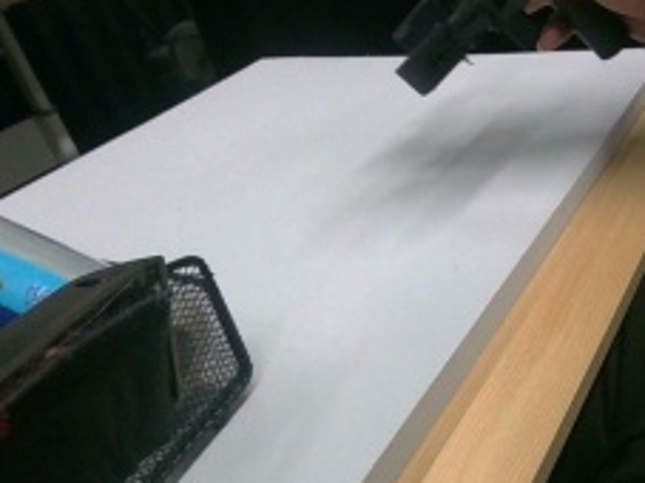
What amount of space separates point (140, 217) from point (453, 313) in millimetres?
292

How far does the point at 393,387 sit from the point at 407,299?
63 millimetres

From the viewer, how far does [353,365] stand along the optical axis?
0.960 ft

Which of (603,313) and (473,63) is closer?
(603,313)

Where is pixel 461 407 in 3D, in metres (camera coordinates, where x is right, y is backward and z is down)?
(0.063, -0.272, 0.076)

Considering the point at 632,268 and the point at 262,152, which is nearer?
the point at 632,268

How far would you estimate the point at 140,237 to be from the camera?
1.561ft

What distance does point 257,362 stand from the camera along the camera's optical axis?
31.5cm

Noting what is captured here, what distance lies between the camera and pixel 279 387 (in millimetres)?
294

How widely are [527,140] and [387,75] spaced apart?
9.62 inches

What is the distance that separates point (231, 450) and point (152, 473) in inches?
1.29

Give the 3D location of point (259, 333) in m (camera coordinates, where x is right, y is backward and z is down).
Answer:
(-0.032, -0.334, 0.049)

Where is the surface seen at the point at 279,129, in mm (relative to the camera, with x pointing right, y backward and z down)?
(-37, -596, -105)

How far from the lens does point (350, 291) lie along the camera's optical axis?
0.344m

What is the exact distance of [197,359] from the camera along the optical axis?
0.276 m

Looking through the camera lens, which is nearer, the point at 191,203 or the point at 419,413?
the point at 419,413

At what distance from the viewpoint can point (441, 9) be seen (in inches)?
16.22

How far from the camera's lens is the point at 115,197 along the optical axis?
552 mm

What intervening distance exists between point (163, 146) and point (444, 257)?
37.6 cm

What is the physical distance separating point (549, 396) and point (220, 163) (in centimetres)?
37.5

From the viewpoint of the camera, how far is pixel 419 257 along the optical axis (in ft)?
1.162
